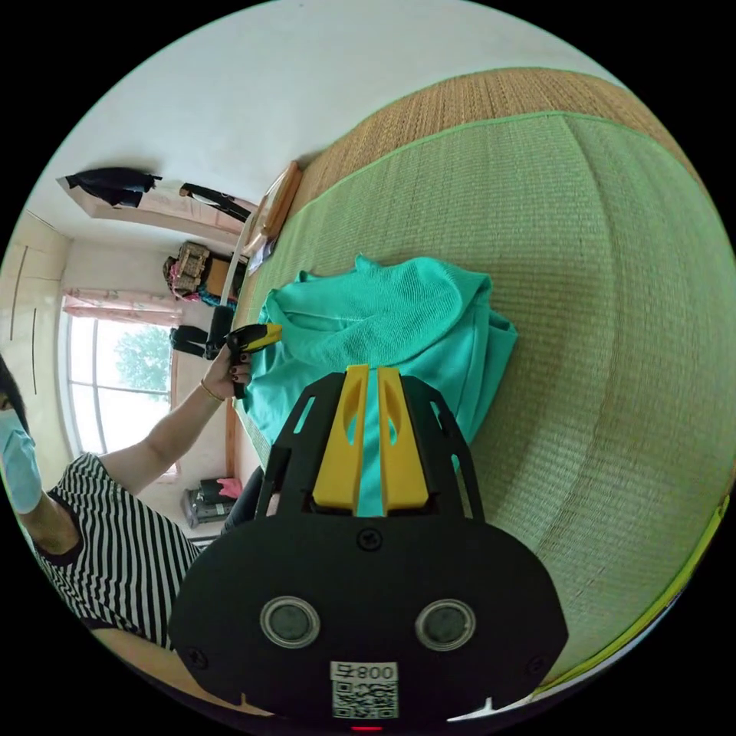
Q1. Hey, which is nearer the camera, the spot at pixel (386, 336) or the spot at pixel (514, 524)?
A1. the spot at pixel (514, 524)

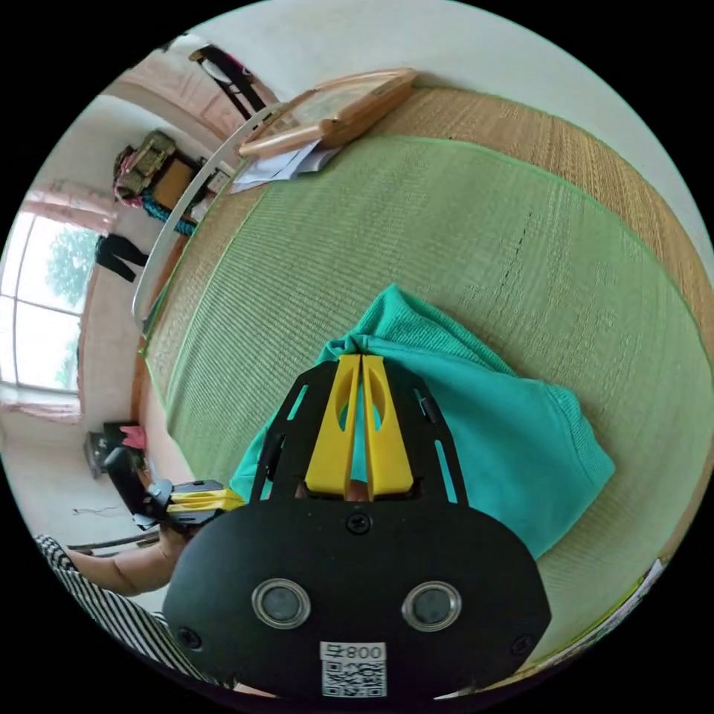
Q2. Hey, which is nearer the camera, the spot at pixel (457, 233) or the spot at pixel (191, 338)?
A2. the spot at pixel (457, 233)

